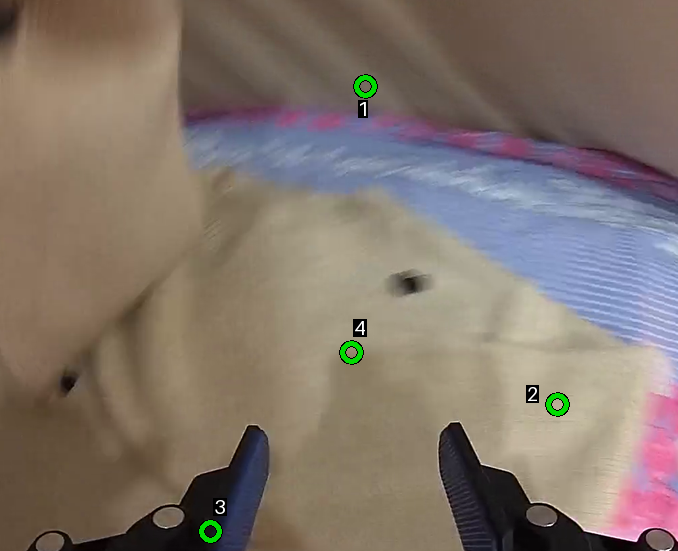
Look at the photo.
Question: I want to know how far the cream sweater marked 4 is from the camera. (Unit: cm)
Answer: 24.7 cm.

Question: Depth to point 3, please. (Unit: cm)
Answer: 6.9 cm.

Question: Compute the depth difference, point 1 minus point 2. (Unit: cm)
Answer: 18.2 cm.

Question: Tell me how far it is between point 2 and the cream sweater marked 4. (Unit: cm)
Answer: 12.6 cm.

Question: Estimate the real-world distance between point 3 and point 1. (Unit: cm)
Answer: 40.3 cm.

